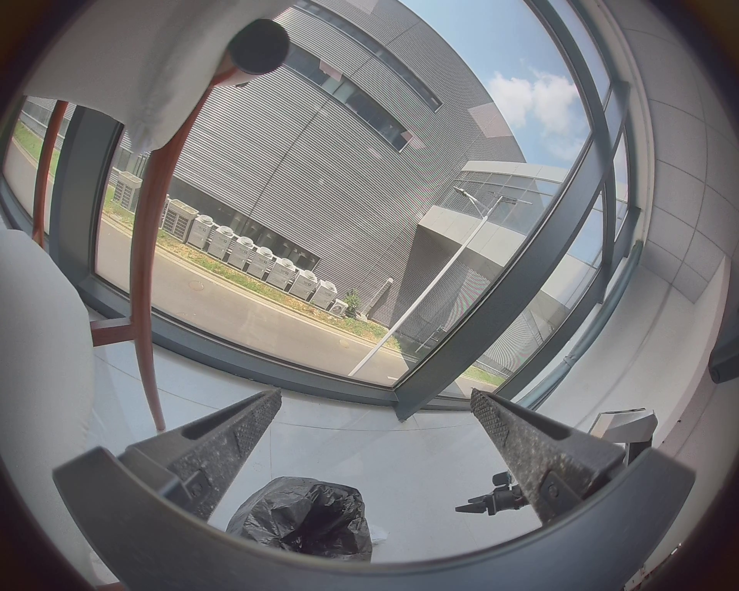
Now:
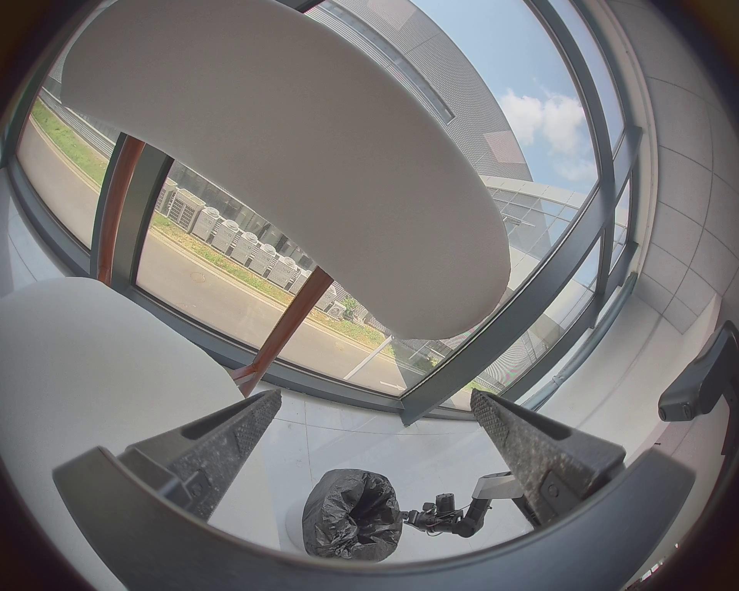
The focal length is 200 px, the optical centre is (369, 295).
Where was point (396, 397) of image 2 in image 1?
[389, 388]
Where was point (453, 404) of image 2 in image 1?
[455, 392]
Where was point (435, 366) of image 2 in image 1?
[429, 352]
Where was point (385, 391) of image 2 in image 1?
[379, 383]
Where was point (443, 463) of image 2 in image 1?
[447, 461]
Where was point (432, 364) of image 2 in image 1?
[425, 347]
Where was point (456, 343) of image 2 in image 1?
[450, 321]
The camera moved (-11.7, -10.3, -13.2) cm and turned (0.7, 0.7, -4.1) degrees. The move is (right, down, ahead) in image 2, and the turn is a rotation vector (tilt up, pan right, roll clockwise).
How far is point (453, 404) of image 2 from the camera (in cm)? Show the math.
Same point in image 1: (455, 392)
Lens distortion: too large to triangulate
Depth by eye: about 157.0 cm
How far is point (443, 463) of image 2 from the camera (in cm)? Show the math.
Same point in image 1: (447, 461)
Lens distortion: too large to triangulate
Depth by eye: about 98.5 cm
